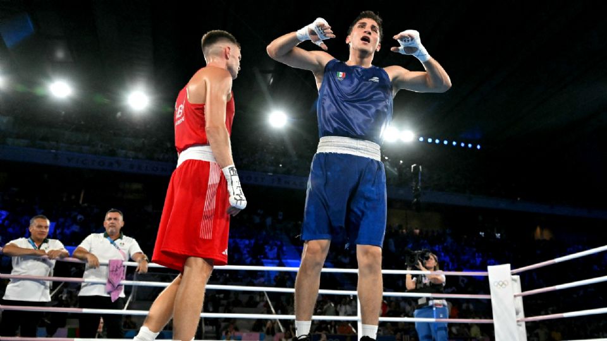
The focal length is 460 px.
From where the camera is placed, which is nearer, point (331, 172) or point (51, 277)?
point (331, 172)

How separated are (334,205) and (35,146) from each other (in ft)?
48.1

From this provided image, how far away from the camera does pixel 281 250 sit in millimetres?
13758

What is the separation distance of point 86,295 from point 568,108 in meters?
14.0

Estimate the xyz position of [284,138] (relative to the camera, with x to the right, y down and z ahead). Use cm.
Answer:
(-74, -123, 1761)

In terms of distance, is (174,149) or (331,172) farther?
(174,149)

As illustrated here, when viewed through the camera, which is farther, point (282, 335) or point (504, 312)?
point (282, 335)

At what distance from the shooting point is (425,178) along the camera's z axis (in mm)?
18359

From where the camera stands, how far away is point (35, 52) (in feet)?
39.0

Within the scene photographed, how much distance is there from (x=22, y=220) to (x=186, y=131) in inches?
440

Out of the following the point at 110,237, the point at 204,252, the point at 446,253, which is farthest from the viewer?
the point at 446,253

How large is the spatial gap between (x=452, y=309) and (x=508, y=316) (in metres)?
6.19

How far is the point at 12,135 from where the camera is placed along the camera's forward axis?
46.1 ft

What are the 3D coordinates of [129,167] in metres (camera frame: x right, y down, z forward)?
(-5.72, -0.11, 15.06)

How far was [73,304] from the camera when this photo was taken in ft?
28.0

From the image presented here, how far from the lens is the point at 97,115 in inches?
619

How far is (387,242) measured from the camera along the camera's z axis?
15.0 meters

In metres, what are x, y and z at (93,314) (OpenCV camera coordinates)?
(-1.93, 1.33, 4.22)

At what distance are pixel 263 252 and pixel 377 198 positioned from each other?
11073 mm

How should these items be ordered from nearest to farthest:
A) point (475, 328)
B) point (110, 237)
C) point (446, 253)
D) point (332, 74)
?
1. point (332, 74)
2. point (110, 237)
3. point (475, 328)
4. point (446, 253)

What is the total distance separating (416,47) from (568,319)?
459 inches

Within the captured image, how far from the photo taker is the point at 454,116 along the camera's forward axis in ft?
47.9

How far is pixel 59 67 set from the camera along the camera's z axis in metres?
12.8
